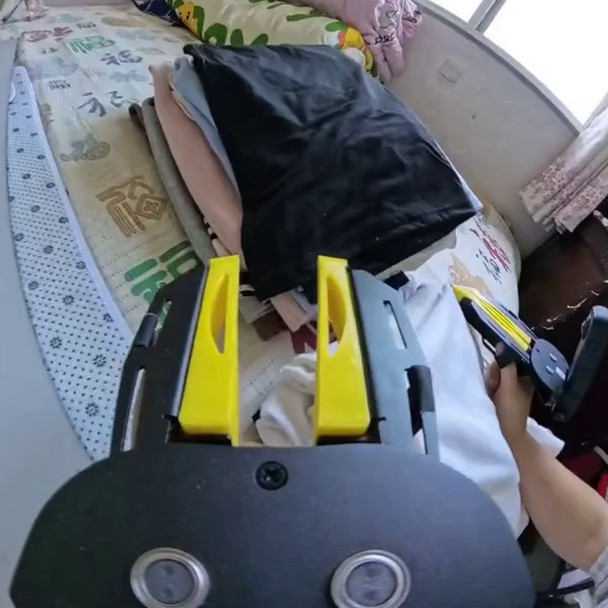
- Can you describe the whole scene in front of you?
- I see a bed with a patterned cover, and on it a stack of folded fabric items with a shiny black one on top. White cloth lies nearer to me, and a person's hand is holding a black and yellow gripper on the right. There is rolled-up bedding at the far end and a bright window with a floral curtain at the upper right.
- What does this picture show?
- It shows a gripper's view of folded fabric on a bed, with a person's hand at the right.
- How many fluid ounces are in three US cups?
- Three US cups equal 24 US fluid ounces.
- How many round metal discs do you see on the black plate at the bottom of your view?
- There are two round metal discs.
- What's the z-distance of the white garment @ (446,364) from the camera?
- 0.25 meters
